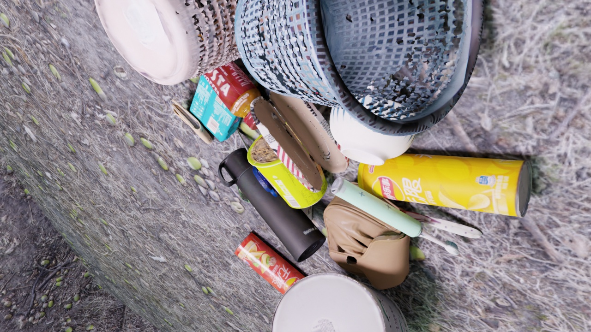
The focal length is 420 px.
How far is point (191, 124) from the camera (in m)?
0.835
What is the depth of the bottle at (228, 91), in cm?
67.9
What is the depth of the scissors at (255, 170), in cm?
78.9
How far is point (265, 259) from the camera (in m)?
1.004
